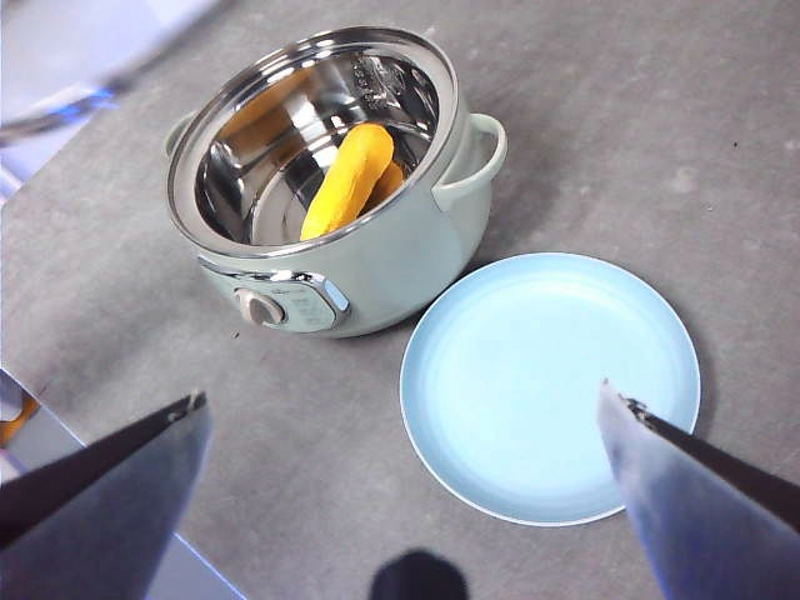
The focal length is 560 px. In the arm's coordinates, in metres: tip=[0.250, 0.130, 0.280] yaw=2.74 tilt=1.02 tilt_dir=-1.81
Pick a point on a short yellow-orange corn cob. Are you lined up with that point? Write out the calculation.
Short yellow-orange corn cob: at (348, 183)
Where the gripper would land if lowered straight down: (517, 594)
Offset right in the picture ~ -0.098 m
Offset up in the picture ~ 0.291 m
Picture right, in the arm's axes = (cos(yaw), sin(yaw)) = (cos(2.74), sin(2.74)) = (-0.920, 0.391)
Picture up, in the arm's axes = (-sin(yaw), cos(yaw)) = (-0.391, -0.920)
Move = offset right * picture right + offset up * picture up = -0.098 * (-0.920, 0.391) + 0.291 * (-0.391, -0.920) = (-0.024, -0.306) m
Target = tip + move = (0.250, 0.130) + (-0.024, -0.306) = (0.226, -0.176) m
Distance to move = sqrt((-0.024)**2 + (-0.306)**2) = 0.307 m
Lined up (within 0.02 m)? 0.307 >= 0.02, so no
